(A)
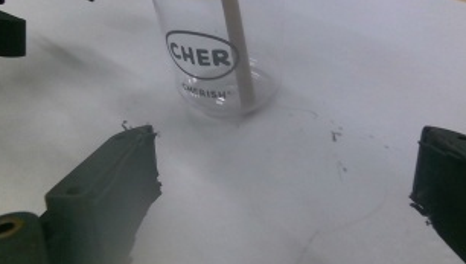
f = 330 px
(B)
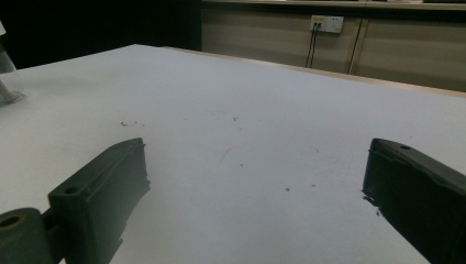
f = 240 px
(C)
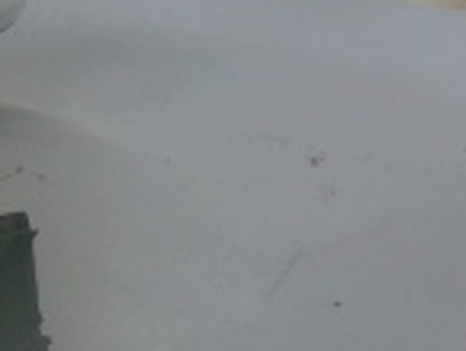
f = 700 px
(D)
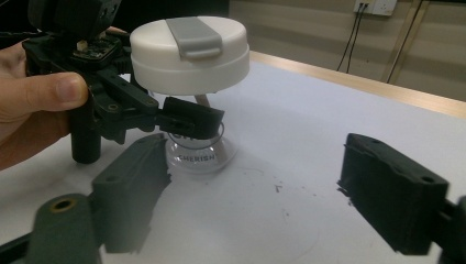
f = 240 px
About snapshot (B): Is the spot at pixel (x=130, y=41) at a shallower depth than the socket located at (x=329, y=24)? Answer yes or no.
yes
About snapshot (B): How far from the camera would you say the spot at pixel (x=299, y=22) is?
55.0 inches
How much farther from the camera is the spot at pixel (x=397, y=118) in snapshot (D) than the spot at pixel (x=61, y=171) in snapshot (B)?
2.8 inches
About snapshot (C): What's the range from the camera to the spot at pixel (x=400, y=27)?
16.5 inches
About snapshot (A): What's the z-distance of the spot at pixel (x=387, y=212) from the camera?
6.1 inches
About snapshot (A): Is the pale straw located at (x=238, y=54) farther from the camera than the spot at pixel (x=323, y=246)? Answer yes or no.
yes
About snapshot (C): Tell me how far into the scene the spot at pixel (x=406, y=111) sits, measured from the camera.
12.5 inches
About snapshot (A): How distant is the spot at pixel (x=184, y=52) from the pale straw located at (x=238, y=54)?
1.1 inches
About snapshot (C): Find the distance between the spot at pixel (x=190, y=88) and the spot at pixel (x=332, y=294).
6.6 inches
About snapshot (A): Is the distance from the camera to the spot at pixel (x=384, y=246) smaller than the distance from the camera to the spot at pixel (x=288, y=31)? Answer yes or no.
yes
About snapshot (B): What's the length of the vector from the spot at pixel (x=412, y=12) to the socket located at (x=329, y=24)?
14.7 inches
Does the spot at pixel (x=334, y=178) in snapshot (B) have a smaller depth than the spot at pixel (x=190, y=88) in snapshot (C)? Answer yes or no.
yes
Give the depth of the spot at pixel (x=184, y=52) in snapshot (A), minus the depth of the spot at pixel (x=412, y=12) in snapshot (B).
-37.2 inches
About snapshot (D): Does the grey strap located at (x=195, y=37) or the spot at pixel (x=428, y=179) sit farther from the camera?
the grey strap located at (x=195, y=37)
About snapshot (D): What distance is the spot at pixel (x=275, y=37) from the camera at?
58.5 inches
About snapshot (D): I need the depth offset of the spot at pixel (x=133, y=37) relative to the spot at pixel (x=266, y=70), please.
-9.5 inches
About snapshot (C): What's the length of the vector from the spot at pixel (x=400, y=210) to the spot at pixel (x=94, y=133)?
5.4 inches
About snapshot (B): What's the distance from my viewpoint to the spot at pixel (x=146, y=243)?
5.8 inches
